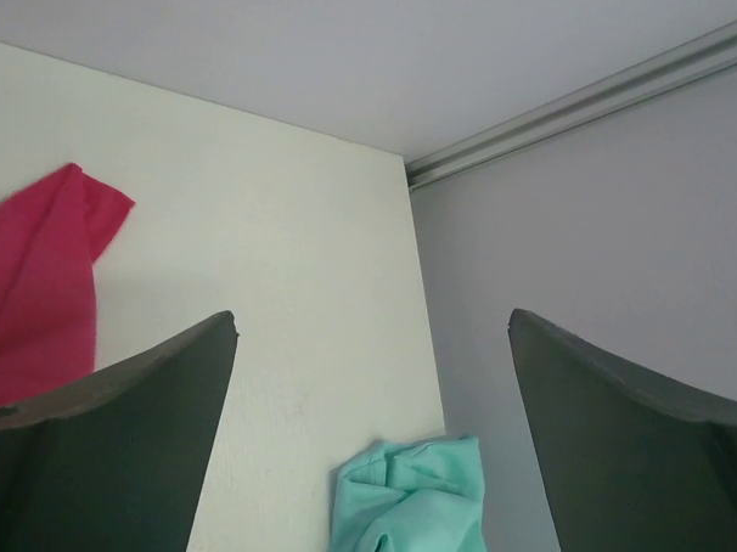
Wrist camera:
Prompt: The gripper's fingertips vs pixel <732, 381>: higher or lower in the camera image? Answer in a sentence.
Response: In the camera image, the gripper's fingertips appear higher than pixel <732, 381>.

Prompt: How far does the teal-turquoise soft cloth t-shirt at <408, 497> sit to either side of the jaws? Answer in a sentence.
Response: In the left-right direction, the teal-turquoise soft cloth t-shirt at <408, 497> is displaced from the claw by 3.0 cm right.

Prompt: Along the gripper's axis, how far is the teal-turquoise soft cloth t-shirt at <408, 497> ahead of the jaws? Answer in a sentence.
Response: The approach-axis offset between the TCP and the teal-turquoise soft cloth t-shirt at <408, 497> is 2.7 cm.

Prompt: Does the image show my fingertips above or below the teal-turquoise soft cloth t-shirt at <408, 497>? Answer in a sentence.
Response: The fingertips appear above the teal-turquoise soft cloth t-shirt at <408, 497> in the image.

